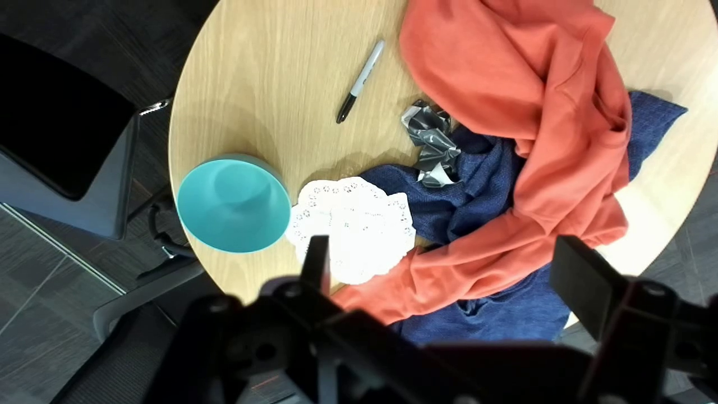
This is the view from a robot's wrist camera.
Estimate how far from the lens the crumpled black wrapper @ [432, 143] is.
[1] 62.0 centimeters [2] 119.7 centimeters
1

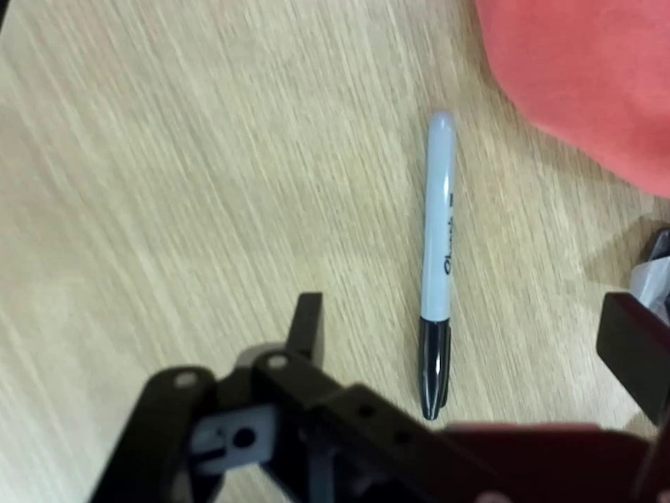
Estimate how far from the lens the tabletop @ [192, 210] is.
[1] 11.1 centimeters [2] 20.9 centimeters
2

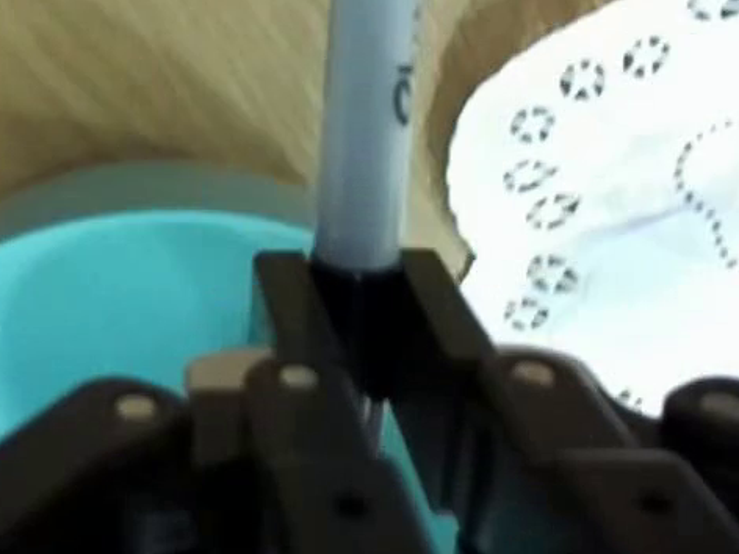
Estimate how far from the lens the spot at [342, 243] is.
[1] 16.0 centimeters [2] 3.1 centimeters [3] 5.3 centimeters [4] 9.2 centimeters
1

